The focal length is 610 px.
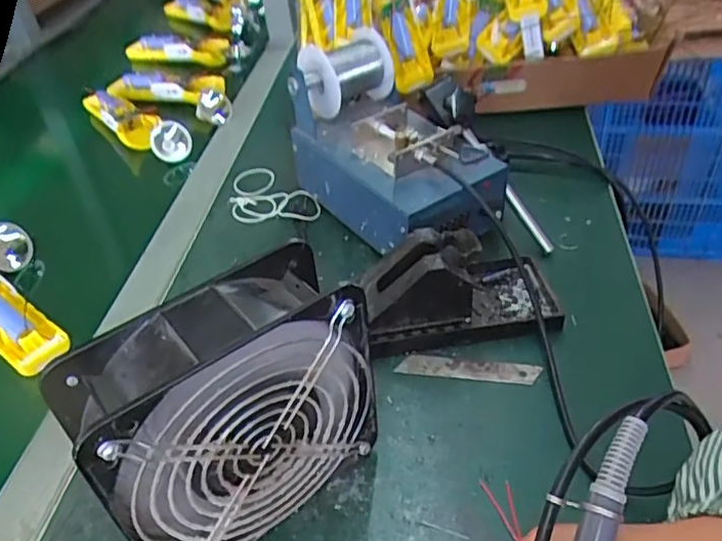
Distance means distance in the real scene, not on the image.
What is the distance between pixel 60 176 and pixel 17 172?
4.61 inches

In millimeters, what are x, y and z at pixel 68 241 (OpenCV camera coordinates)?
(-621, -62, 1304)

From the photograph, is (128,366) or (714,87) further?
(714,87)

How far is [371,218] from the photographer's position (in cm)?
52.3

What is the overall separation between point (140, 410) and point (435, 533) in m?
0.192

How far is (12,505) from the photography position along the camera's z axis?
0.373 meters

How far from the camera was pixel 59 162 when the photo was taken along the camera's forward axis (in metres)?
1.187

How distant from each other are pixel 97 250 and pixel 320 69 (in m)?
0.902

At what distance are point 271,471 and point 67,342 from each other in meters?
0.250

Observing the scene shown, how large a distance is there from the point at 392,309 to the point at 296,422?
0.149 metres

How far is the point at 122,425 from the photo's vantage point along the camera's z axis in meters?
0.253

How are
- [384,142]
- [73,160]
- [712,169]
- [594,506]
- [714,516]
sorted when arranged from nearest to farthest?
[594,506] → [714,516] → [384,142] → [73,160] → [712,169]

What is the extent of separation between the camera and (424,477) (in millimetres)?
379

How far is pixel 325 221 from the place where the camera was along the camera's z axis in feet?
1.956

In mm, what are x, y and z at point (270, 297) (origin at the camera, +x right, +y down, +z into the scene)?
(-47, 14, 316)

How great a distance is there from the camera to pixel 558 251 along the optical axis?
21.64 inches

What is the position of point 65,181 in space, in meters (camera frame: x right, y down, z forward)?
(-0.582, -0.174, 1.211)

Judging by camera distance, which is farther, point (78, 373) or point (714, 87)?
point (714, 87)

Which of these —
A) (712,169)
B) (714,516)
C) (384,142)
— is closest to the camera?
(714,516)

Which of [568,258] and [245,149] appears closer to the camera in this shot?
[568,258]

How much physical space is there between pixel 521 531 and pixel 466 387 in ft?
0.360

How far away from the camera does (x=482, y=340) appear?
456 mm

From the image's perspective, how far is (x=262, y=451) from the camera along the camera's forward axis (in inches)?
12.29
